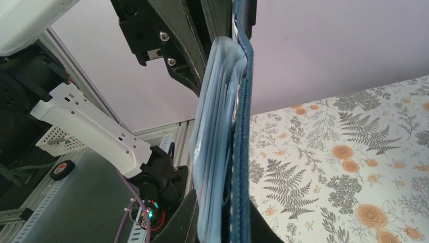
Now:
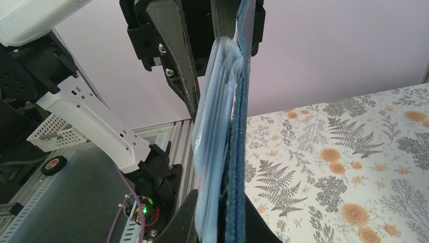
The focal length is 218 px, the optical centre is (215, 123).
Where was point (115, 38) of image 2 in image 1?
[115, 40]
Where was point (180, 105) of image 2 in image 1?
[185, 104]
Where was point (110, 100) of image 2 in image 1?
[114, 103]
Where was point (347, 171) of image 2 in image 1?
[362, 169]
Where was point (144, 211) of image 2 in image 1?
[150, 215]
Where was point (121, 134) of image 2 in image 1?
[120, 138]
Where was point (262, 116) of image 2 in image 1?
[269, 113]
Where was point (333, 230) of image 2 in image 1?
[348, 233]
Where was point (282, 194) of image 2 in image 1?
[292, 195]
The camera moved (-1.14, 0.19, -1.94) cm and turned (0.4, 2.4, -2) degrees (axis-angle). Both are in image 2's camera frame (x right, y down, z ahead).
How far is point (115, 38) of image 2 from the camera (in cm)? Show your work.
Match in image 1: (115, 40)
Lens distortion: small
Without the rotation = (115, 40) rotated by (-0.4, -2.4, 2) degrees = (107, 36)
Shift in x = 107 - 115 = -8 px, too small to triangulate
Depth ≈ 60.7 cm
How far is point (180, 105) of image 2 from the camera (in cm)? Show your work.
Match in image 1: (185, 104)
Lens distortion: small
Without the rotation = (185, 104) rotated by (-0.4, -2.4, 2) degrees = (176, 104)
Shift in x = 176 - 180 = -4 px, too small to triangulate
Depth ≈ 74.2 cm
